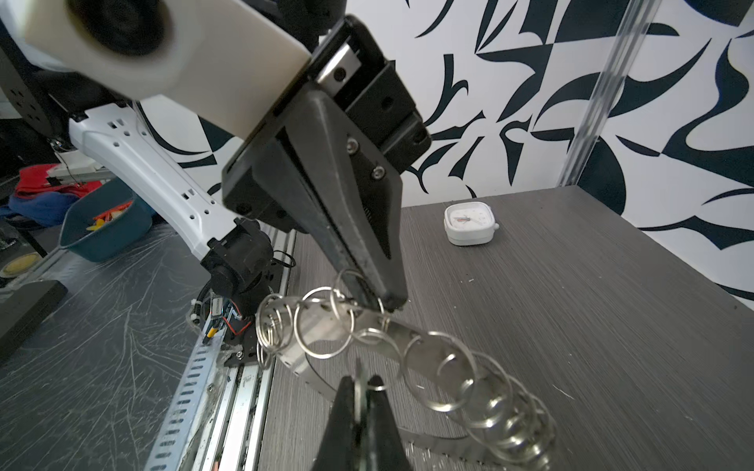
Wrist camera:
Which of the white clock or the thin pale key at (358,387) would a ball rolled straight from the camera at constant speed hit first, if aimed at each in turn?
the thin pale key

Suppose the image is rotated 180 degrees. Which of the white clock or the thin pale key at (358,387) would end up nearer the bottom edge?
the white clock

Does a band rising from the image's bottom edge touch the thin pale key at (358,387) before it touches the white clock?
yes

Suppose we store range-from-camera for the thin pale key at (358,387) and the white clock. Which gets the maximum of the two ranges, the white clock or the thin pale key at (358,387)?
the white clock

